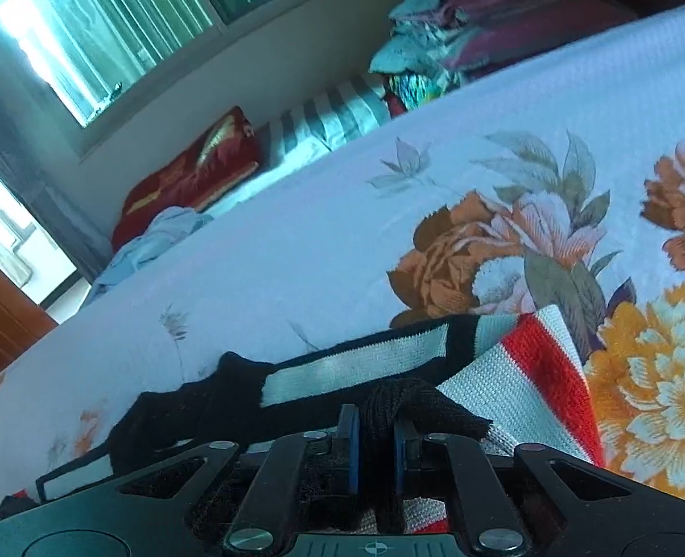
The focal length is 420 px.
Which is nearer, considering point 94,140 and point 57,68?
point 94,140

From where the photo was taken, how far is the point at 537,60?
34.6cm

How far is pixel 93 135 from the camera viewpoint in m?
1.597

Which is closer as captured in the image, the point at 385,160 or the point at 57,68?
the point at 385,160

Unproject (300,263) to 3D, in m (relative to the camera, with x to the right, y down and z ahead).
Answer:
(-0.031, -0.011, 0.313)

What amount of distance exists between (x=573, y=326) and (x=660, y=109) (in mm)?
205

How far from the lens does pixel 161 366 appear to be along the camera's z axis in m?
0.320

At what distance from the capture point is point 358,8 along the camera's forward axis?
1442mm

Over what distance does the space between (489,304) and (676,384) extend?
105mm

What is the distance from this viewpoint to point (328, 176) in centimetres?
38.2

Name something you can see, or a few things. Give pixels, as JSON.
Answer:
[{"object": "green-curtained window", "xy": [110, 6]}]

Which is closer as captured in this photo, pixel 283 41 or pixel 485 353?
pixel 485 353

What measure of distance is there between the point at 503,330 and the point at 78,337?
501mm

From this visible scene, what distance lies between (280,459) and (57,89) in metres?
2.128

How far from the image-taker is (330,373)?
0.223 metres

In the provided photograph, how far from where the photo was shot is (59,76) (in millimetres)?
2395

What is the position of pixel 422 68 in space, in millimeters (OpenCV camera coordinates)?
(168, -470, 845)

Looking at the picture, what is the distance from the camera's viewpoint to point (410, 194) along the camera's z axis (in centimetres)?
30.4
